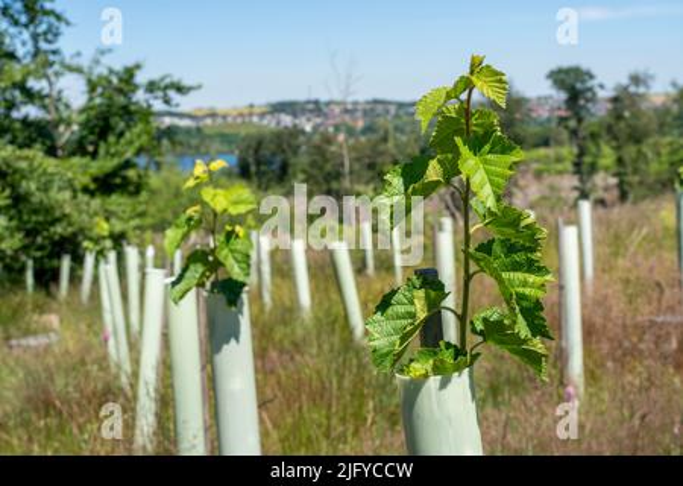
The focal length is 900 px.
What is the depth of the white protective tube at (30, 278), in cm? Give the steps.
Endpoints: (28, 258), (30, 294)
Physical size ~ 36.9 cm
Apparent size = sqrt((30 - 28)**2 + (294 - 258)**2) = 36 px
Distance = focal length * physical size / apparent size = 900 * 36.9 / 36 = 922.5 cm
